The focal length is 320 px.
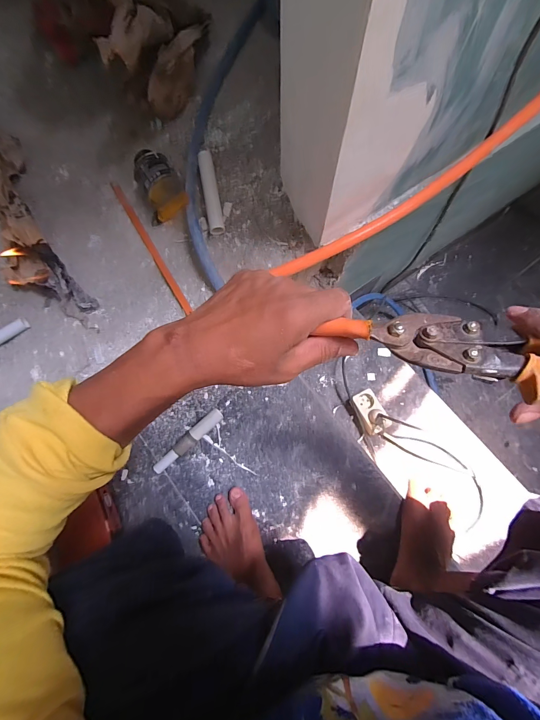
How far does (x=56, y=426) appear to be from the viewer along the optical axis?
20.9 centimetres

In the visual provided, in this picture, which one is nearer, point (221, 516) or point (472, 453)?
point (221, 516)

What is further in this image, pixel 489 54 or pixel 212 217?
pixel 212 217

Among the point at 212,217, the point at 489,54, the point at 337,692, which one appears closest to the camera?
the point at 337,692

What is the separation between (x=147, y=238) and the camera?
56.3cm

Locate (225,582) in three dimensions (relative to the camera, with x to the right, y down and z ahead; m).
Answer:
(-0.047, 0.231, 0.330)

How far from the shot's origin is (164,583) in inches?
11.24

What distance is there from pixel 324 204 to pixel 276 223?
13.4 centimetres

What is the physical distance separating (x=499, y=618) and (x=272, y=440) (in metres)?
0.403

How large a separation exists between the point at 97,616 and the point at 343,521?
470mm

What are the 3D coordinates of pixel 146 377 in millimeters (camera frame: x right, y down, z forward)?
(-86, 12, 222)

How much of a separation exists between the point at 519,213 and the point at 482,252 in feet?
0.685

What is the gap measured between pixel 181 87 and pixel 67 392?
2.082 feet

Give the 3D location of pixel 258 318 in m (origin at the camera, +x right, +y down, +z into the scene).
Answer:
(-0.008, -0.029, 0.224)

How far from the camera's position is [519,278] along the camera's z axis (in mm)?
1105

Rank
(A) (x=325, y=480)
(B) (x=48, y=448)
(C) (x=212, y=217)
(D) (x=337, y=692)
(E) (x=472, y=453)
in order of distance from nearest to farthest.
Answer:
(B) (x=48, y=448) → (D) (x=337, y=692) → (C) (x=212, y=217) → (A) (x=325, y=480) → (E) (x=472, y=453)

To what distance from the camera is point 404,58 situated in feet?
0.963

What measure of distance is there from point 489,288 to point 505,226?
0.238 metres

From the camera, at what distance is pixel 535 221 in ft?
3.682

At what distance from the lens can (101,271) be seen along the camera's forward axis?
1.804 feet

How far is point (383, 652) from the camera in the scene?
0.323 metres

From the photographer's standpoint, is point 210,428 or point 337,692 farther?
point 210,428

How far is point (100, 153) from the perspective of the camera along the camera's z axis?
23.55 inches
